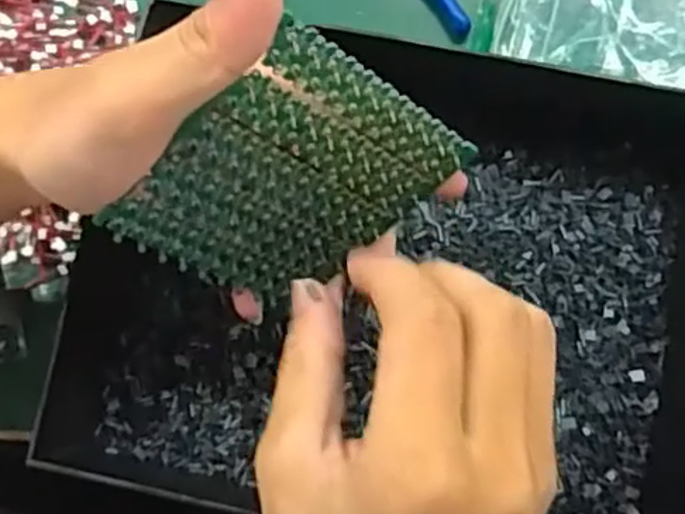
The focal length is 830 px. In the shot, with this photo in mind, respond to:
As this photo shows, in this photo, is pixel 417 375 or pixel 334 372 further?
pixel 334 372

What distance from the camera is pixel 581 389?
342 millimetres

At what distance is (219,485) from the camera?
1.653 feet

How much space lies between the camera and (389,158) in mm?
257

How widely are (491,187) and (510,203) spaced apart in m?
0.011

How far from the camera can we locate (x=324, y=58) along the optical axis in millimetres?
226

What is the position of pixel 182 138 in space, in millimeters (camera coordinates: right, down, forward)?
(-45, -34, 236)

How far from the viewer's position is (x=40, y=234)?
377 millimetres

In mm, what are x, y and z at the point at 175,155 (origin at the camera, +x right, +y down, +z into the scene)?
(-48, -30, 240)

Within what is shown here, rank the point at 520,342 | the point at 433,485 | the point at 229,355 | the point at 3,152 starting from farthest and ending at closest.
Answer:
the point at 229,355 → the point at 3,152 → the point at 520,342 → the point at 433,485

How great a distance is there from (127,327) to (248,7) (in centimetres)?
19.4

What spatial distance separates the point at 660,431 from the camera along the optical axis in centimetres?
34.1

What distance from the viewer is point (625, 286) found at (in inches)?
13.62

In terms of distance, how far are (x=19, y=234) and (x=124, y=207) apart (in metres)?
0.156

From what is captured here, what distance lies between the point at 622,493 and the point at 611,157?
139 millimetres

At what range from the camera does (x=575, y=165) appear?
13.96 inches

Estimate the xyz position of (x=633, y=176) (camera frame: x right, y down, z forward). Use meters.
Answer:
(0.125, -0.035, 0.354)

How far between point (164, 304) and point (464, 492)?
19.2 centimetres

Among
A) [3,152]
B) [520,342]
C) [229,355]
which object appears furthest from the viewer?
[229,355]

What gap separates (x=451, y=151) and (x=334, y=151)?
0.038m

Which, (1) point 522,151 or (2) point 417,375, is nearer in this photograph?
(2) point 417,375

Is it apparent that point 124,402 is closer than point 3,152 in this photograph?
No

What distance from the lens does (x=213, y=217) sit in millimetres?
258
